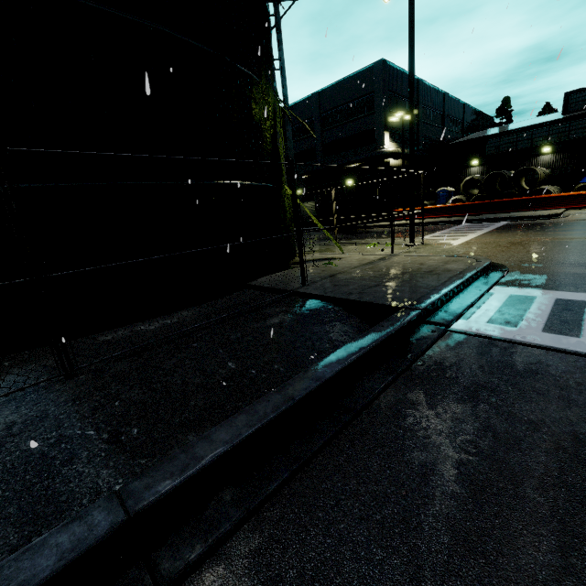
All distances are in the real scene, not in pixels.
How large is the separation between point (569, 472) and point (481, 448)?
21.9 inches

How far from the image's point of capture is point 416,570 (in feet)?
5.56

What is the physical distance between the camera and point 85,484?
2.64m

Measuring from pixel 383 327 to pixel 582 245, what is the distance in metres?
10.2

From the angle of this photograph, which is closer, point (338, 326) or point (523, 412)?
point (523, 412)

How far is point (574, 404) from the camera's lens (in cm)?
284

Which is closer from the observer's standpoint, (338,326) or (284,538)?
(284,538)

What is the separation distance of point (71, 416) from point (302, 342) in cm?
320

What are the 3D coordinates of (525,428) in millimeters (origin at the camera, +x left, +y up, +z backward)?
(-2075, -1207, -2619)

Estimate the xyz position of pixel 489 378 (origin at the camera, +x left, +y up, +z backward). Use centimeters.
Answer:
(-226, -99, -337)

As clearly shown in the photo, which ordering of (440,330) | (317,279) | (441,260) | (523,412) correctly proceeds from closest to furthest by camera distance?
(523,412)
(440,330)
(317,279)
(441,260)

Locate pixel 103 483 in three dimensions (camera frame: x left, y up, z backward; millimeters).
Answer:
(1720, -1728, -2652)

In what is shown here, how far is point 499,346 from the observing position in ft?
13.3

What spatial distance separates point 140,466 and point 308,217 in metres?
38.9

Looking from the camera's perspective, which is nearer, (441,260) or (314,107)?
(441,260)

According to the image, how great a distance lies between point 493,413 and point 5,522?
4.32 meters

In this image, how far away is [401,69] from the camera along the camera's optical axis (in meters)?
30.0

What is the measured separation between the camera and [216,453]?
234cm

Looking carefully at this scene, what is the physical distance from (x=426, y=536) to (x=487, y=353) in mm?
2772

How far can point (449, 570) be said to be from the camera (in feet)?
5.51

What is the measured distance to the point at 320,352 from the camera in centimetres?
480

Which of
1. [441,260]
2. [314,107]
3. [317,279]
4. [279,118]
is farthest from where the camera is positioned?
[314,107]

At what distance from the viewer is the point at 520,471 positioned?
7.30 feet
